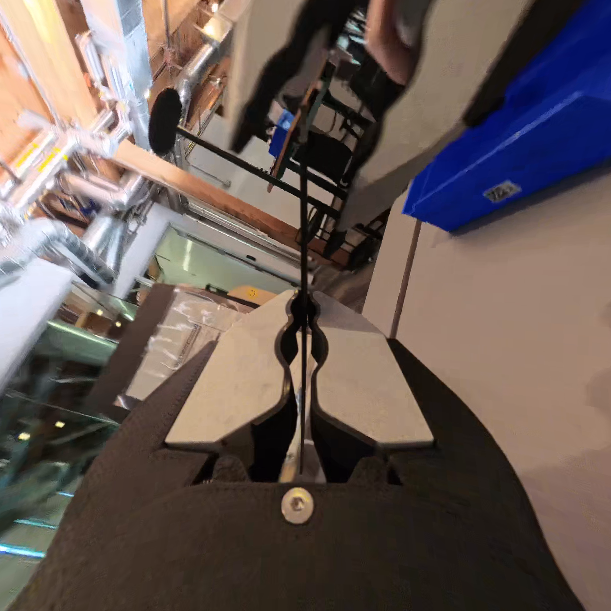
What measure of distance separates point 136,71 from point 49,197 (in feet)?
5.59

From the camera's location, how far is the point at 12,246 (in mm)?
2142

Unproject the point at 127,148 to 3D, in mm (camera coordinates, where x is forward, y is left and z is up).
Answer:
(2839, 1778, 1564)

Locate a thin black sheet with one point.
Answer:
[303,232]

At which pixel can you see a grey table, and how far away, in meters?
(512, 339), 0.330 meters

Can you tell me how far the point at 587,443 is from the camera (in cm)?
23.0

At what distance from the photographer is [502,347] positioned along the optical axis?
0.34 metres

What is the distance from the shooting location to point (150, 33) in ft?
10.87

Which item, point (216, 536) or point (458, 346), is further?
point (458, 346)

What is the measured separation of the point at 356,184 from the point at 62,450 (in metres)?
6.61

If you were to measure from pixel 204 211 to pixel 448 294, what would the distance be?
4980 mm

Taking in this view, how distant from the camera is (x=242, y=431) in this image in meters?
0.07

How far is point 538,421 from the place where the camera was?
269 millimetres

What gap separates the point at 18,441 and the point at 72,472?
81.15 inches

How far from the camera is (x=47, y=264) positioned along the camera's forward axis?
7.773 ft

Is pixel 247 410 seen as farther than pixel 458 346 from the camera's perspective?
No

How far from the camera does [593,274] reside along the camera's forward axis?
28.3 cm

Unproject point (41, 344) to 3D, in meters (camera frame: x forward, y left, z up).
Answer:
(3.118, 2.959, -0.444)

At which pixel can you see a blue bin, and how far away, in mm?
(534, 132), 327 mm
